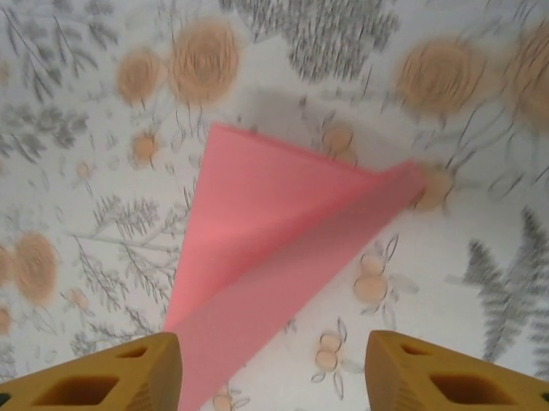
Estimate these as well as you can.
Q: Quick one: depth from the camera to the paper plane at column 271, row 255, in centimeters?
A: The depth is 15.8cm.
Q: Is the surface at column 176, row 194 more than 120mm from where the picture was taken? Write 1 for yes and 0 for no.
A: 1
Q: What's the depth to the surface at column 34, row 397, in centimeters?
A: Depth: 6.3cm.
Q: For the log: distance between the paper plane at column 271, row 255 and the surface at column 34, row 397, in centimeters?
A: 10.3cm or so.
